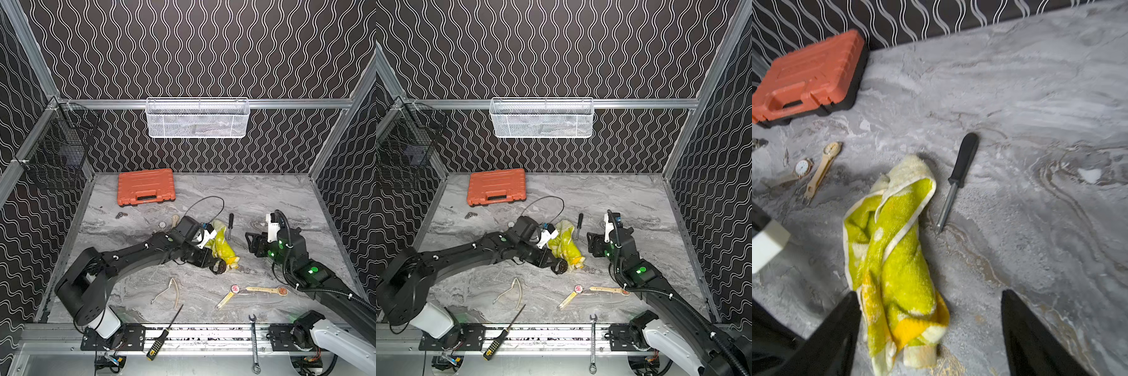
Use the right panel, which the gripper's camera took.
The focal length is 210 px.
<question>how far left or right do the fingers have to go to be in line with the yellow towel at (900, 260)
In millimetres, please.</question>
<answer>35 to the left</answer>
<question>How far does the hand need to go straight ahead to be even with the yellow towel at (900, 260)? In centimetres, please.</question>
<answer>10.6</answer>
